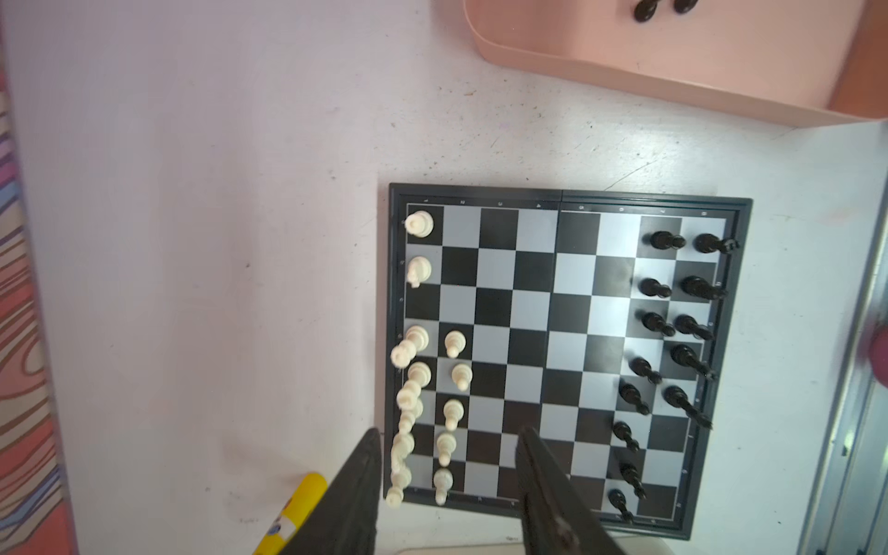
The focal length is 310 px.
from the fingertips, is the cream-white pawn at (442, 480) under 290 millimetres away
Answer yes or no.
yes
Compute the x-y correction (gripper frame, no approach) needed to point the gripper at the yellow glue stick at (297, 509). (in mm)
It's 123 millimetres left and 194 millimetres down.
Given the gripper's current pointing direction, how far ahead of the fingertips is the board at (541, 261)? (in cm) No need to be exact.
14 centimetres along the approach axis.
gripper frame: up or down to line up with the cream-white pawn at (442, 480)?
Go down.
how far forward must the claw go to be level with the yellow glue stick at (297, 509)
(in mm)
It's 89 millimetres.
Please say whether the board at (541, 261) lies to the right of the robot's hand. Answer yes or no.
yes
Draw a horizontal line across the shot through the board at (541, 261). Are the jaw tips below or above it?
In the shot, the jaw tips are below the board at (541, 261).
